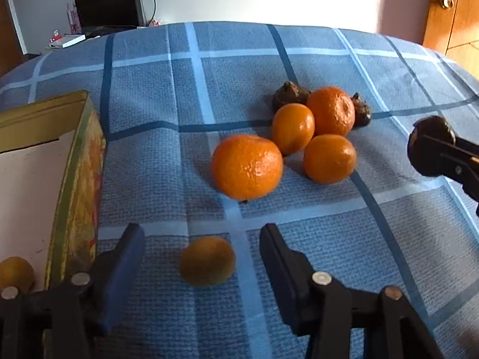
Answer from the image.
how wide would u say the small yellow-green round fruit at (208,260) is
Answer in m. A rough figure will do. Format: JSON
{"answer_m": 0.03}
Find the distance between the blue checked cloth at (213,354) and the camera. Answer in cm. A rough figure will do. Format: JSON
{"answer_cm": 10}
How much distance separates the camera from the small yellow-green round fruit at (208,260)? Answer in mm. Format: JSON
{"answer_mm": 119}
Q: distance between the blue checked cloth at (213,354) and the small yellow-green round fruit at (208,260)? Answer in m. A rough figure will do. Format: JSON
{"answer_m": 0.05}
